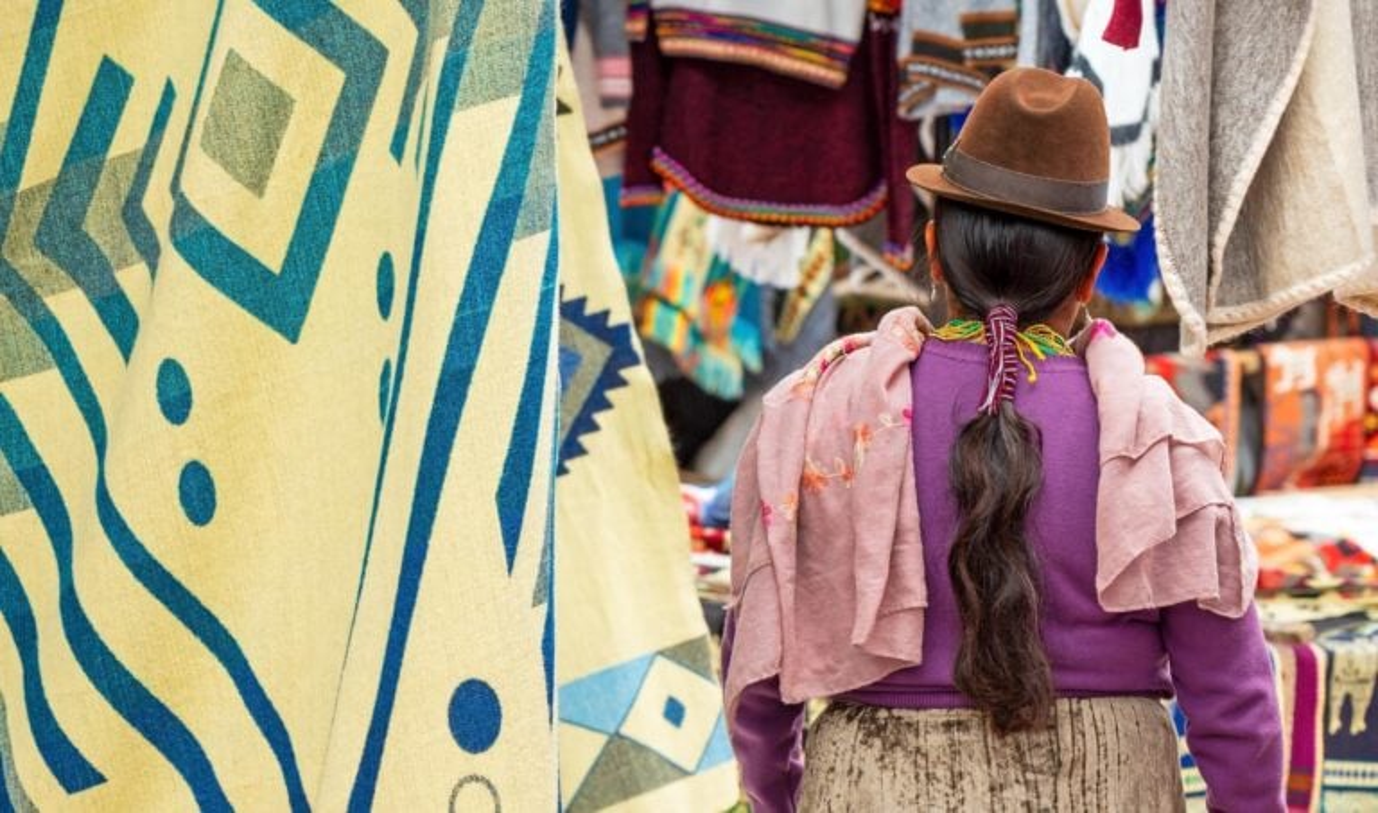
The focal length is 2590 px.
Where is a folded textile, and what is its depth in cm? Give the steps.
Location: (774, 139)
Opposite edges: (630, 121), (914, 157)
Span in the image = √((914 - 630)² + (157 - 121)²) = 286 px
True span ≈ 48.4 cm
Distance = focal length × true span / span in the image = 2590 × 48.4 / 286 = 438.3 cm
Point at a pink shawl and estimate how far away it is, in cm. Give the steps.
Location: (869, 514)
Opposite edges: (732, 542), (1221, 474)
Span in the image = √((1221 - 732)² + (542 - 474)²) = 494 px
True span ≈ 56.4 cm
Distance = focal length × true span / span in the image = 2590 × 56.4 / 494 = 295.7 cm
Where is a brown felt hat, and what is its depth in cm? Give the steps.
Location: (1032, 153)
Opposite edges: (910, 167), (1109, 164)
Span in the image = √((1109 - 910)² + (167 - 164)²) = 199 px
True span ≈ 23.3 cm
Distance = focal length × true span / span in the image = 2590 × 23.3 / 199 = 303.3 cm
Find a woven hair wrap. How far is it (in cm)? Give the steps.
Location: (1000, 356)
Opposite edges: (994, 413), (1005, 305)
Span in the image = √((1005 - 994)² + (413 - 305)²) = 109 px
True span ≈ 12.3 cm
Distance = focal length × true span / span in the image = 2590 × 12.3 / 109 = 292.3 cm
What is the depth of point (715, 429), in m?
6.227
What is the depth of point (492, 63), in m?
2.187
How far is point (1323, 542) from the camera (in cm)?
474.9
